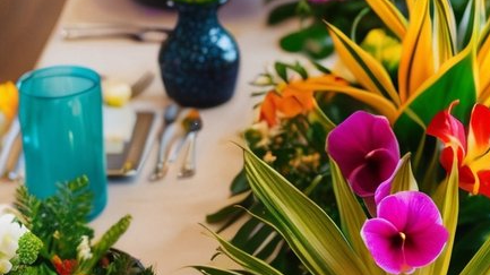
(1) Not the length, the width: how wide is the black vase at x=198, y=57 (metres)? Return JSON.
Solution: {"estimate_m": 0.07}
